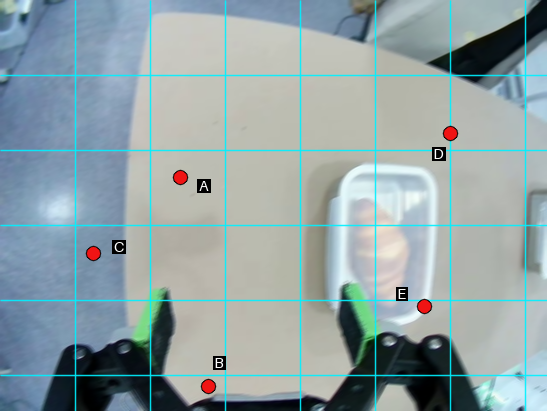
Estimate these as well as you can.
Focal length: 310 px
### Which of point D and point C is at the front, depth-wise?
point D

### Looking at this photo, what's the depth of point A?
33.6 cm

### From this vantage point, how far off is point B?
36.2 cm

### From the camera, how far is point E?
37.8 cm

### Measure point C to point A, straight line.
99.1 cm

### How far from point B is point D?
50.5 cm

